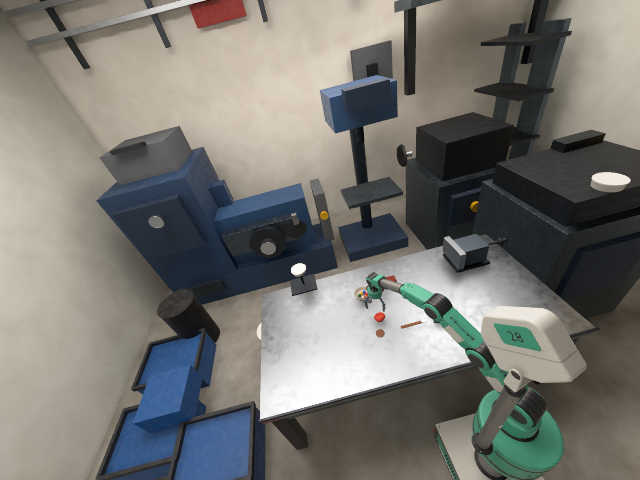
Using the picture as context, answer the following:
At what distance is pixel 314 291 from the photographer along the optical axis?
2.48 meters

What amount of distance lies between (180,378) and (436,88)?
4.96 metres

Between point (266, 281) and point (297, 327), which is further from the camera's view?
point (266, 281)

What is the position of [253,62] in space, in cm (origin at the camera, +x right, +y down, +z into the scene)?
(-87.2, -232.7, 343.9)

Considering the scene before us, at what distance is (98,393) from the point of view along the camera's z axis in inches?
107.61

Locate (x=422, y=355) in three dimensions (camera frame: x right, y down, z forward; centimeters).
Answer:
(71.3, 80.3, 182.4)

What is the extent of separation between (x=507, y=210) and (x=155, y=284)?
466.7cm

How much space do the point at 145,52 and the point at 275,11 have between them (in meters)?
1.66

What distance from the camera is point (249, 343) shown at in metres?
3.18

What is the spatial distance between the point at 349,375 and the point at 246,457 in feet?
3.61

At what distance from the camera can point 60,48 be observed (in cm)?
306.4

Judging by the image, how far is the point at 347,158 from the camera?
4.42 m

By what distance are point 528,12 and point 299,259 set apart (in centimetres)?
459.9

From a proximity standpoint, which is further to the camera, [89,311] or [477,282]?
[89,311]

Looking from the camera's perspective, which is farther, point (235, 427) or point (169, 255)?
point (169, 255)

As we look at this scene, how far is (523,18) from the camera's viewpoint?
364.4 cm

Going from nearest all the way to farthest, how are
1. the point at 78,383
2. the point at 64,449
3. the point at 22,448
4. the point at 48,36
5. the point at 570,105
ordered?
the point at 22,448 → the point at 64,449 → the point at 78,383 → the point at 48,36 → the point at 570,105

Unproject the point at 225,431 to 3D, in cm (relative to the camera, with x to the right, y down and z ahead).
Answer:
(-79.6, 161.3, 220.9)

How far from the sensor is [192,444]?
2184 mm

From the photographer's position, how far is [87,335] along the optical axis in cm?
278.3

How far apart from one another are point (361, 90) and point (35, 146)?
3.44 m

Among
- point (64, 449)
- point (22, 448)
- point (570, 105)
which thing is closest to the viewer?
point (22, 448)

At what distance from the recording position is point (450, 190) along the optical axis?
9.897 feet
